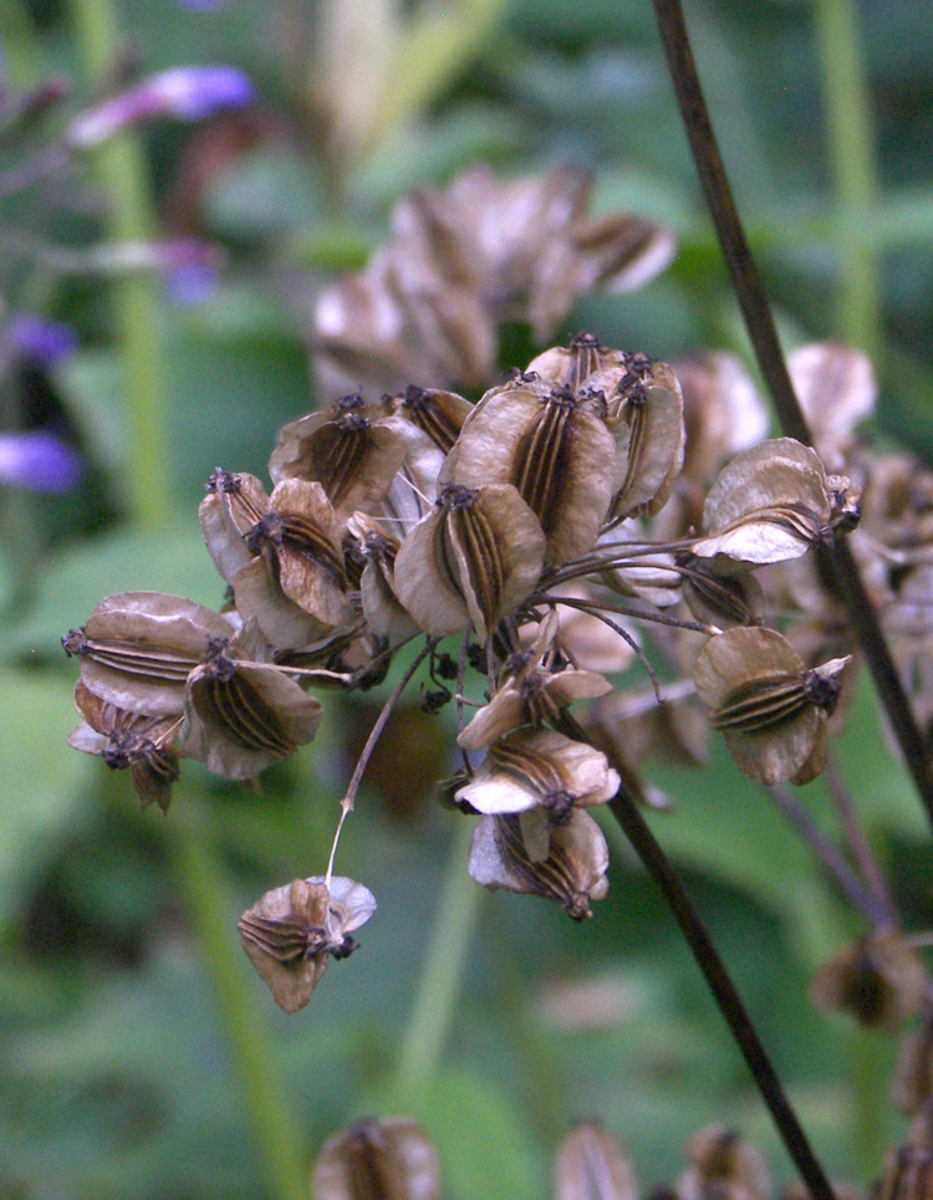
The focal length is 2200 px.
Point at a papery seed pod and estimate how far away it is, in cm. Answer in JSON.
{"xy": [543, 459], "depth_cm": 8.6}
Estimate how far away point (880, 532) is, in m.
0.11
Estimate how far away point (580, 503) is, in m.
0.09
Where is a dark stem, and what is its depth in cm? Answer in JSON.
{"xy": [713, 979], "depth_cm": 8.6}
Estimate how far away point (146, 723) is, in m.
0.09
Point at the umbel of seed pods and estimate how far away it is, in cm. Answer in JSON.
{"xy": [493, 583], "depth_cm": 8.5}
